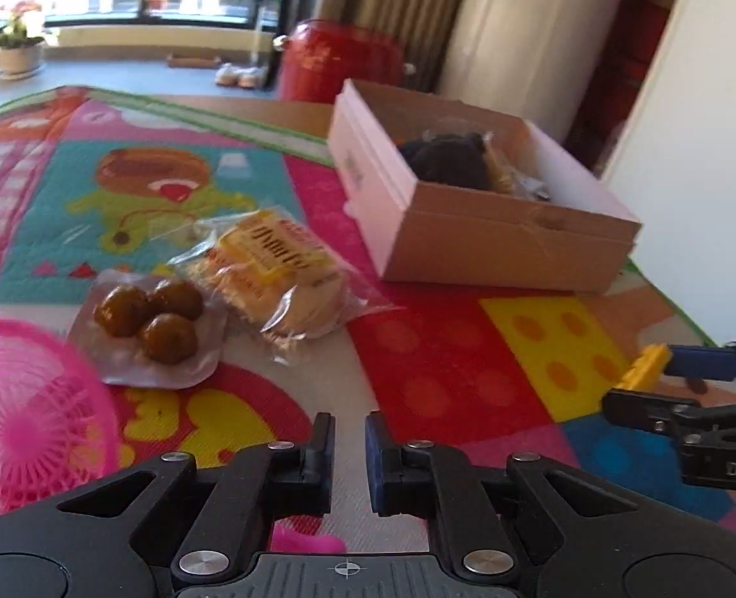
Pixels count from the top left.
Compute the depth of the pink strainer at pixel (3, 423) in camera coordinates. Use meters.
0.148 meters.
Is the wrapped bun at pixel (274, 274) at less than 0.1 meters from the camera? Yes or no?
No.
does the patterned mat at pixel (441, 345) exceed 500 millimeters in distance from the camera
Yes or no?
No.
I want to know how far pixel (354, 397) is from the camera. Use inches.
8.5 inches.
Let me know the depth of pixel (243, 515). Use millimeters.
69 millimeters.
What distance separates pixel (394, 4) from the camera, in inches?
38.7 inches.
